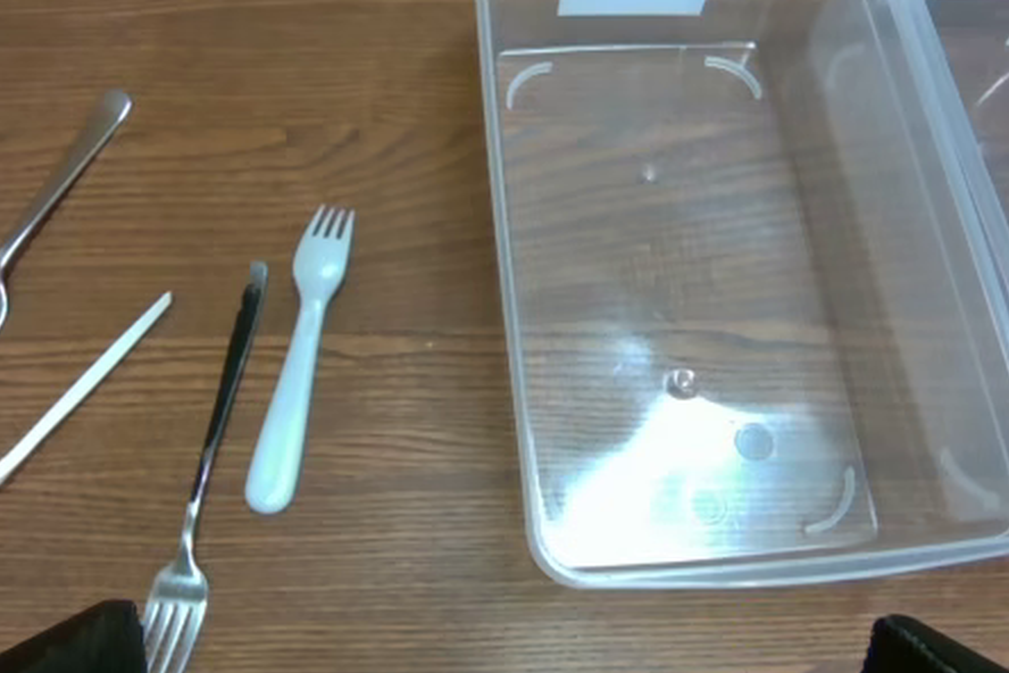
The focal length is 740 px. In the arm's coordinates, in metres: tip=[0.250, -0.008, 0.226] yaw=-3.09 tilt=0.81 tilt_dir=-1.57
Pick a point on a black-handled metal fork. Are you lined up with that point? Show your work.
Black-handled metal fork: pixel (178, 590)
Where the gripper would land, going straight down: (473, 644)
Offset right in the picture: about -0.127 m
Offset up in the picture: about 0.021 m
Picture right, in the arm's axes = (cos(yaw), sin(yaw)) = (cos(-3.09), sin(-3.09)) = (-0.999, -0.052)
Picture up, in the arm's axes = (-sin(yaw), cos(yaw)) = (0.052, -0.999)
Move = offset right * picture right + offset up * picture up = -0.127 * (-0.999, -0.052) + 0.021 * (0.052, -0.999) = (0.128, -0.014) m
Goal = tip + move = (0.250, -0.008) + (0.128, -0.014) = (0.378, -0.022) m
Distance to move = sqrt(0.128^2 + (-0.014)^2) = 0.129 m
Lined up (within 0.02 m)? 0.129 >= 0.02, so no
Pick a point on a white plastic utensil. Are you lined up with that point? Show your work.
White plastic utensil: pixel (319, 262)
Where the gripper would land, going straight down: (473, 644)
Offset right in the picture: about -0.080 m
Offset up in the picture: about 0.176 m
Picture right, in the arm's axes = (cos(yaw), sin(yaw)) = (cos(-3.09), sin(-3.09)) = (-0.999, -0.052)
Picture up, in the arm's axes = (-sin(yaw), cos(yaw)) = (0.052, -0.999)
Move = offset right * picture right + offset up * picture up = -0.080 * (-0.999, -0.052) + 0.176 * (0.052, -0.999) = (0.089, -0.172) m
Goal = tip + move = (0.250, -0.008) + (0.089, -0.172) = (0.339, -0.180) m
Distance to move = sqrt(0.089^2 + (-0.172)^2) = 0.194 m
Lined up (within 0.02 m)? 0.194 >= 0.02, so no
